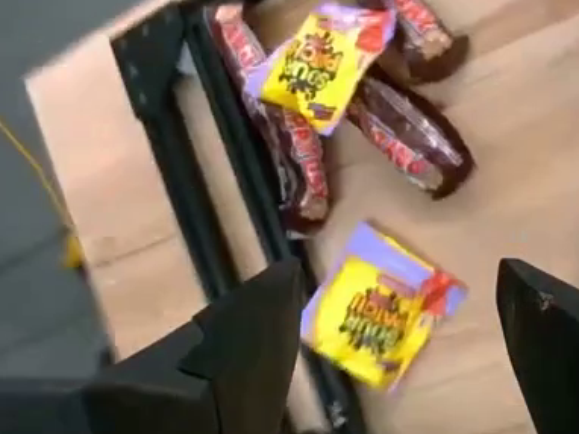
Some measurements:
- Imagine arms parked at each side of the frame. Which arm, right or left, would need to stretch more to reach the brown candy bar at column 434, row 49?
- left
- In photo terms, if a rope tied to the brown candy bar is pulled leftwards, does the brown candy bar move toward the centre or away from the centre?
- toward the centre
